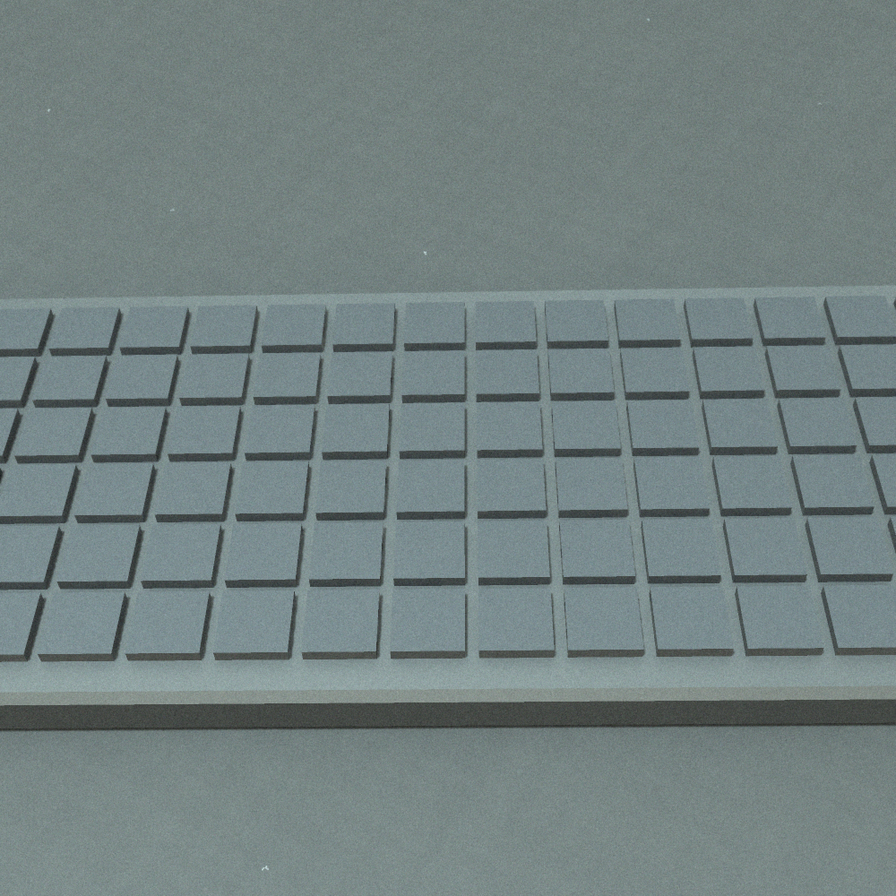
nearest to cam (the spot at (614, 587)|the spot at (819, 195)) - the spot at (614, 587)
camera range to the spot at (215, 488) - 11.5 inches
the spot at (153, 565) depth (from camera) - 10.9 inches
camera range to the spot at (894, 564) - 10.9 inches
